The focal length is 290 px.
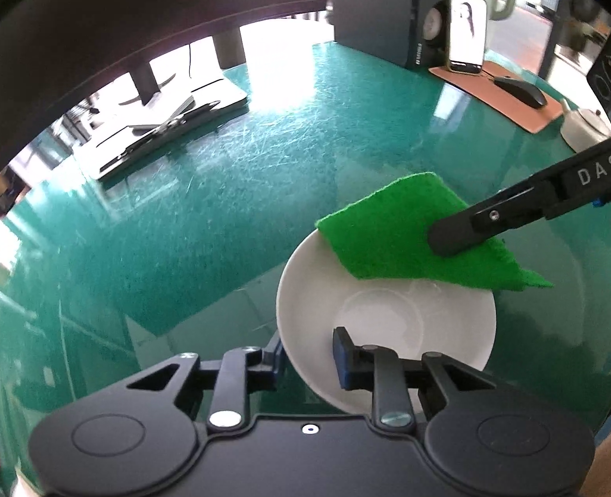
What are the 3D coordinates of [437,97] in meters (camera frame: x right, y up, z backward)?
(0.180, 0.213, -0.334)

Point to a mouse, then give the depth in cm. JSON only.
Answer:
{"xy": [519, 91], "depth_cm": 33.1}

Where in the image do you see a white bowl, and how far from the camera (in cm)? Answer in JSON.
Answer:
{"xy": [385, 320], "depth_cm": 14.2}

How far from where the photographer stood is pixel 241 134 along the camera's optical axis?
0.302 meters

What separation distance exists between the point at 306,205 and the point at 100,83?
28.7 cm

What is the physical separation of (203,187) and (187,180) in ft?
0.083

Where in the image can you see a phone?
[467, 35]

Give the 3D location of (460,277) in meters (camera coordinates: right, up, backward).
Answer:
(0.081, -0.014, -0.136)

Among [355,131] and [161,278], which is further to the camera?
[355,131]

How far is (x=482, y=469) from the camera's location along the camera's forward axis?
3.6 centimetres

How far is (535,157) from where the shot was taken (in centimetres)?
26.4

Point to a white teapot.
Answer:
[584,125]

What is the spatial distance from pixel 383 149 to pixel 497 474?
0.280m

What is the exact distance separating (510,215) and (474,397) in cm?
8.5

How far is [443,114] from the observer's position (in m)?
0.308

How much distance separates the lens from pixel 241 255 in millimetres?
214

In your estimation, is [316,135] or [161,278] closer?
[161,278]

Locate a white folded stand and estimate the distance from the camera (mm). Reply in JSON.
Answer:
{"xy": [163, 125], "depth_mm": 305}

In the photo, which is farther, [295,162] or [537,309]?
[295,162]

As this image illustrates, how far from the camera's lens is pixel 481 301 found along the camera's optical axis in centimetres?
12.5

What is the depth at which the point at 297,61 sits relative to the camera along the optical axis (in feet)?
1.385

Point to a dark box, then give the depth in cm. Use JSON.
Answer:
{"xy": [373, 26], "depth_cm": 38.0}

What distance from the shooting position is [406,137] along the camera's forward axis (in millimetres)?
281
